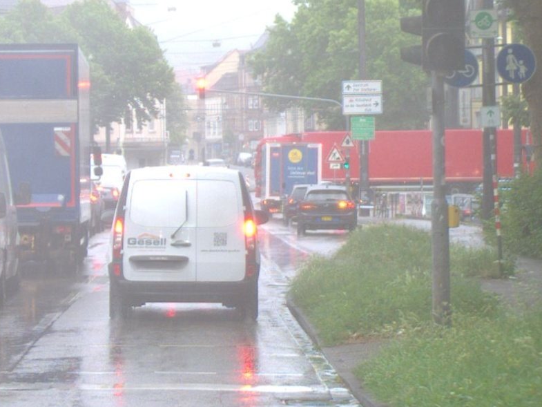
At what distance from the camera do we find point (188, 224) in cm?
2688

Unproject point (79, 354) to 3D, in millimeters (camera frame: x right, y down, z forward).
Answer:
(-3187, 2486, 39202)

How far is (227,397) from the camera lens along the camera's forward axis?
1060 inches

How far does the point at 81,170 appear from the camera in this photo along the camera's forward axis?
1543 inches

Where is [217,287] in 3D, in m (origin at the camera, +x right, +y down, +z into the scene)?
(-0.60, 0.94, 26.89)

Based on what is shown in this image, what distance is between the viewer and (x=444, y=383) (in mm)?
16919

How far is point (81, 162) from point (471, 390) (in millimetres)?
24230

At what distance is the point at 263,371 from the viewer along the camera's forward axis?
88.2 ft

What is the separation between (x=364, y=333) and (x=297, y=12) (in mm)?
6289

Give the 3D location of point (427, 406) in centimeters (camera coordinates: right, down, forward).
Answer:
(105, 135, 1592)

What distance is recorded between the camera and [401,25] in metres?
17.9

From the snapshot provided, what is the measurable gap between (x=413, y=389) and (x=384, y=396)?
0.69 meters

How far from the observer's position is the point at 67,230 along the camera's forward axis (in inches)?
1542

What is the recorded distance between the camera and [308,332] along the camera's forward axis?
26808 mm

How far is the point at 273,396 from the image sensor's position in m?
26.9

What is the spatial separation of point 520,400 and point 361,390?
5100 millimetres

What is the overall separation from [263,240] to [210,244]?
60 centimetres
